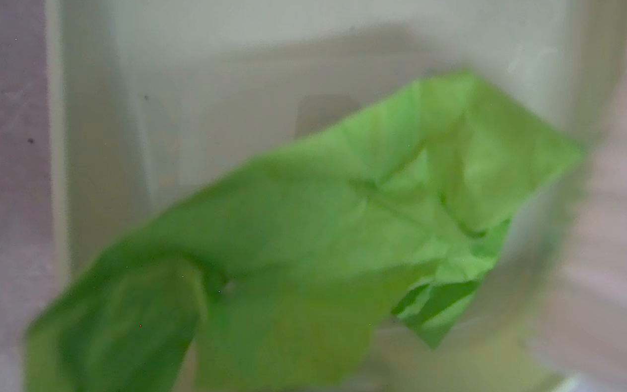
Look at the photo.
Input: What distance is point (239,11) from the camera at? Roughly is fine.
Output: It's about 3 inches away.
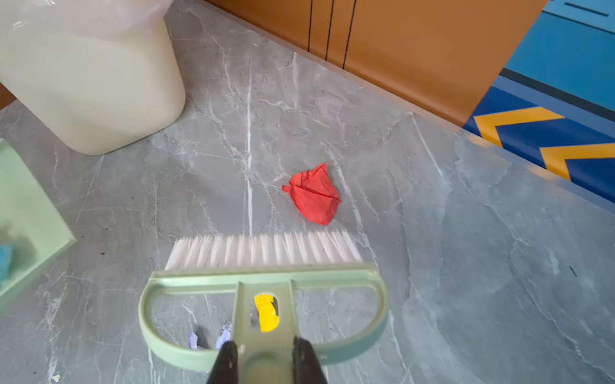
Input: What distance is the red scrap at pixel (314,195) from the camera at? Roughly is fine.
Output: It's about 14 inches away.
